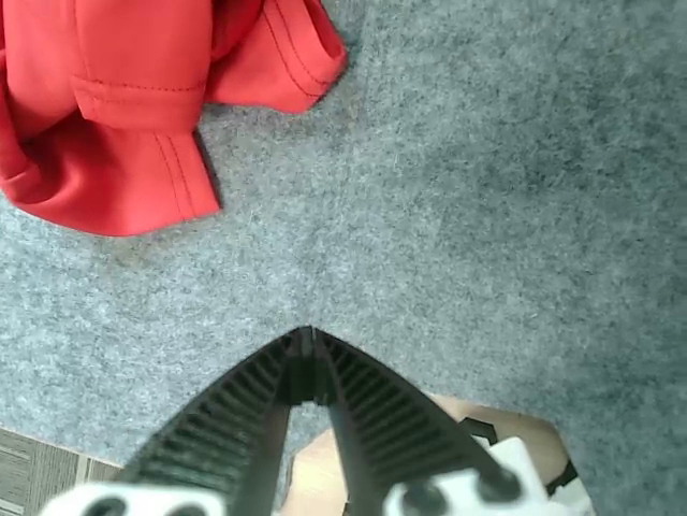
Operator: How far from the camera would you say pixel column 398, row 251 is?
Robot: About 218 mm
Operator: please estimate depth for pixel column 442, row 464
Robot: About 82 mm
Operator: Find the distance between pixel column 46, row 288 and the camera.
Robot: About 250 mm
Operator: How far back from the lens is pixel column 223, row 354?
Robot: About 242 mm
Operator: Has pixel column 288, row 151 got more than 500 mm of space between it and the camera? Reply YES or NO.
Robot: NO
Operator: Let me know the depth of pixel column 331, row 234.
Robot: About 223 mm
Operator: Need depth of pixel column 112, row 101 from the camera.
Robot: About 183 mm
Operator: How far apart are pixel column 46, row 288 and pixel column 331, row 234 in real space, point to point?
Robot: About 151 mm
